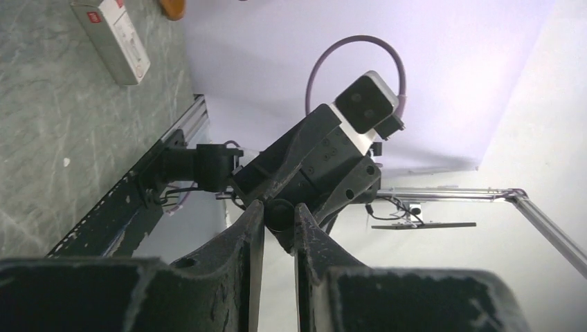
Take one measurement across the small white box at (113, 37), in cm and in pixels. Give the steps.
True span ≈ 5.8 cm
Edges: (95, 48), (133, 26)
Span in pixels = √((133 − 95)² + (48 − 26)²) = 44 px
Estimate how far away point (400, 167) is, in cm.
87.7
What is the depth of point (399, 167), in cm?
87.7
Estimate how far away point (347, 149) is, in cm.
25.3
